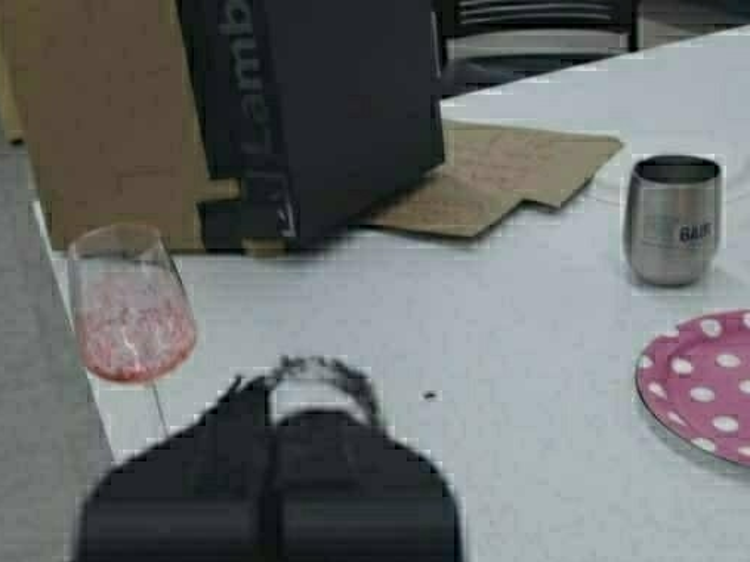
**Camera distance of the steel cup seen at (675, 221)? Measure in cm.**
The depth is 82.4cm.

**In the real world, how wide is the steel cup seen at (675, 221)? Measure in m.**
Something like 0.083m.

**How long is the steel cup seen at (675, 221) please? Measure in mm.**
About 123mm, I think.

